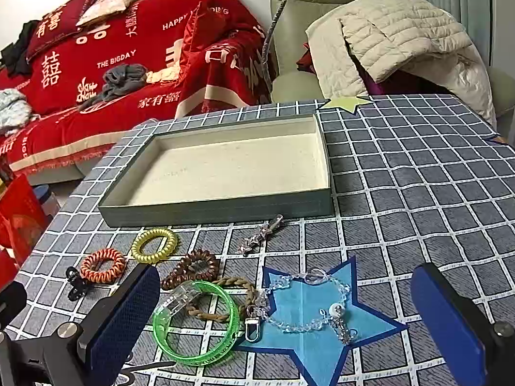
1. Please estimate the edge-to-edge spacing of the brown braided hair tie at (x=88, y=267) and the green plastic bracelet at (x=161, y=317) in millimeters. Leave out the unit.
84
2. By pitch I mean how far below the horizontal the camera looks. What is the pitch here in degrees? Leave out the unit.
36
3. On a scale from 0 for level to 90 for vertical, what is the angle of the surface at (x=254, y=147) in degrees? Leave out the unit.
1
